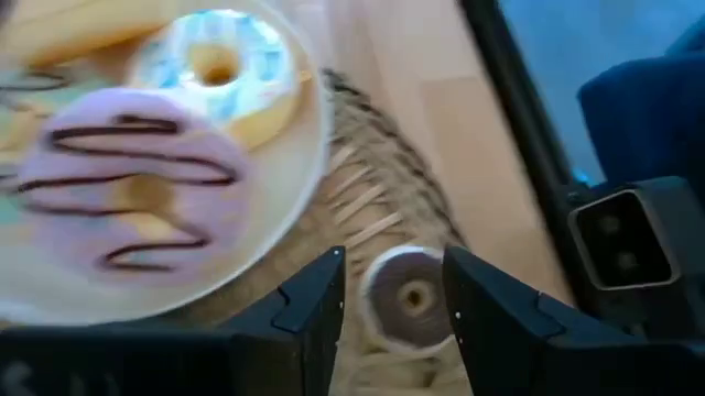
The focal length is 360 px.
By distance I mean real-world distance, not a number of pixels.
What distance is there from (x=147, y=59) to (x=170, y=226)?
3.39 inches

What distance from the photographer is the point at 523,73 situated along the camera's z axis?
0.237 meters

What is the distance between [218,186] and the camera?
144mm

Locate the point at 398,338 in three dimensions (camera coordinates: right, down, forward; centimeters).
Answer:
(1.9, 6.0, 15.5)

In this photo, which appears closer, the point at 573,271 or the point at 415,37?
the point at 573,271

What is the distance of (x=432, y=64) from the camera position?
237 millimetres

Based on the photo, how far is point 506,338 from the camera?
0.213 feet

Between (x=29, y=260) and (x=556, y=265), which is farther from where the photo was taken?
(x=556, y=265)

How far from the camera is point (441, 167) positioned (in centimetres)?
21.1

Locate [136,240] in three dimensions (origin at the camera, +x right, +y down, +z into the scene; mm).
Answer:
(-88, 16, 142)

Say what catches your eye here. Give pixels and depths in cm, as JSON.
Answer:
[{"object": "small chocolate-topped donut", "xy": [407, 299], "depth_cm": 16.0}]

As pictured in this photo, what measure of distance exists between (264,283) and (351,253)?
0.045 metres

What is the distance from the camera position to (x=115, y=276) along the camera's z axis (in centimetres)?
14.5

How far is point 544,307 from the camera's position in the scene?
68 millimetres

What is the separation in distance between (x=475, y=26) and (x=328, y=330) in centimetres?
24.7

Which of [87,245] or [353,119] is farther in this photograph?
[353,119]

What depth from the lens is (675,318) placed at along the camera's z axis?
0.151 metres

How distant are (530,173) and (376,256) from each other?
11.1cm
